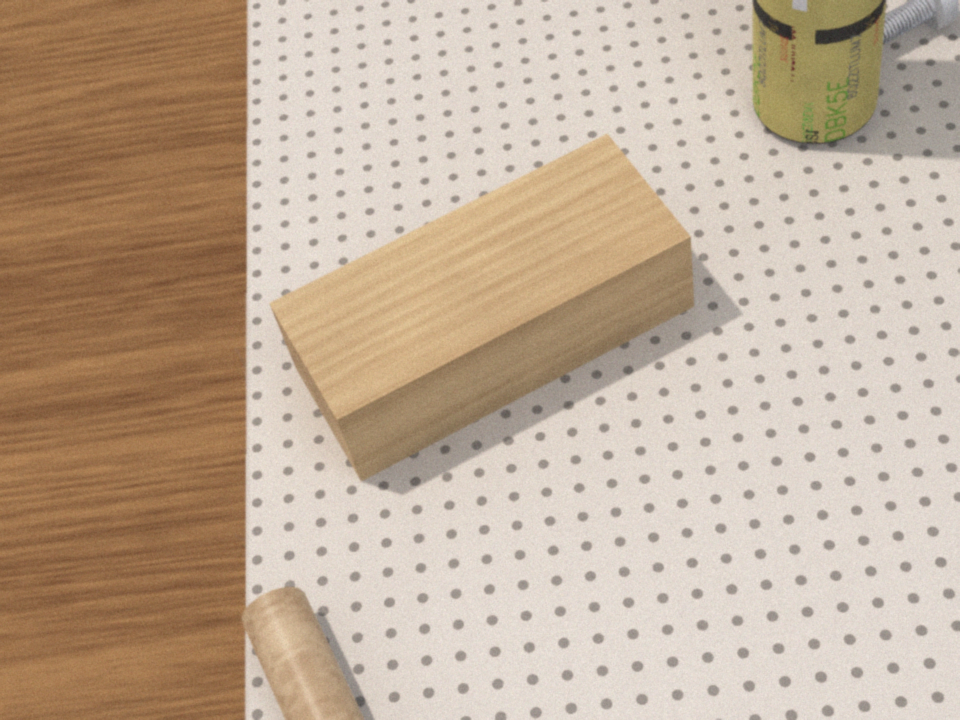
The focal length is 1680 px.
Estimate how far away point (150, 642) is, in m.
1.439
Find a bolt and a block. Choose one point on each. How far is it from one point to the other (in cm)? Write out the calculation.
Bolt: at (918, 16), depth ≈ 72.9 cm
Block: at (486, 304), depth ≈ 63.5 cm
Difference in the image plane ≈ 22.8 cm
Depth difference = 72.9 - 63.5 = 9.4 cm
Straight-line distance = √(difference in the image plane² + depth difference²) = √(22.8² + 9.4²) = 24.7 cm
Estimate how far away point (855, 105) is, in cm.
69.5
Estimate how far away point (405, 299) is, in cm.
64.1
